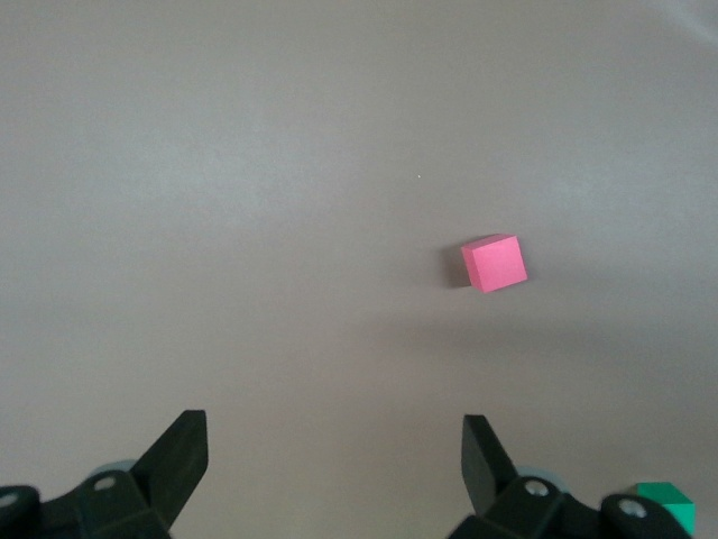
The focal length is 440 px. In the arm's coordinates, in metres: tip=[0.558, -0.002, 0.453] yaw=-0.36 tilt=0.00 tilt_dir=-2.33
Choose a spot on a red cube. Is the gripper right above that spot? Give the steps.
Red cube: at (494, 264)
Spot straight below the gripper: (356, 288)
Offset right in the picture ≈ 0.178 m
Offset up in the picture ≈ 0.036 m
Picture right, in the arm's axes = (cos(yaw), sin(yaw)) = (cos(-0.36), sin(-0.36)) = (0.936, -0.352)
Picture up, in the arm's axes = (-sin(yaw), cos(yaw)) = (0.352, 0.936)
Move = offset right × picture right + offset up × picture up = 0.178 × (0.936, -0.352) + 0.036 × (0.352, 0.936) = (0.179, -0.029) m
New position = tip + move = (0.558, -0.002) + (0.179, -0.029) = (0.737, -0.031) m
Length of the move = √(0.179² + (-0.029)²) = 0.181 m
Lined up (within 0.02 m)? 0.181 ≥ 0.02, so no
